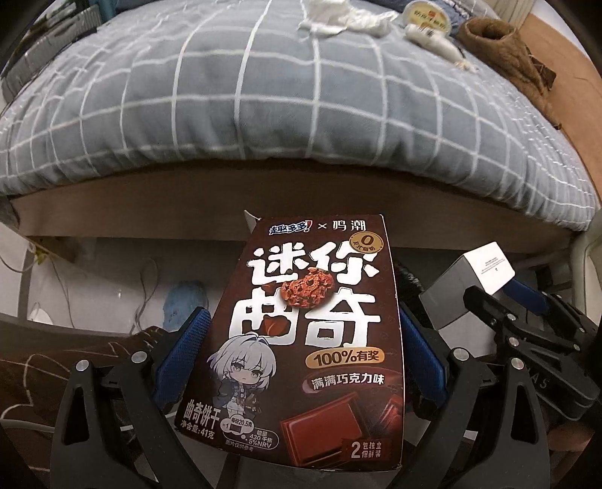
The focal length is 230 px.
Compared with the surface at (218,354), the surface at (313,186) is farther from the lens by 103 millimeters.
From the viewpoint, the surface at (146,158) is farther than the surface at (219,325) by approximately 28 millimeters.
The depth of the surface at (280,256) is 129 millimeters.
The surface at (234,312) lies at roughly 106 millimeters from the camera.
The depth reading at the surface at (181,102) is 102 millimeters.
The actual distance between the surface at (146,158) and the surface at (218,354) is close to 137 millimeters.
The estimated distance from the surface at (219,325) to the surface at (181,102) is 124 millimeters.
